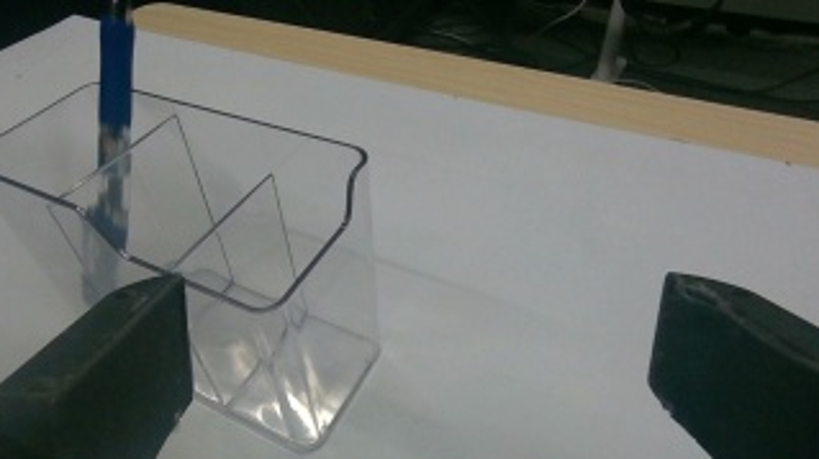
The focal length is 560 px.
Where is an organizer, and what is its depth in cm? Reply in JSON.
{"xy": [273, 329], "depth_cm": 15.6}
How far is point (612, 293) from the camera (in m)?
0.257
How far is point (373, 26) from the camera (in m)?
1.702
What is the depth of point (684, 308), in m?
0.082
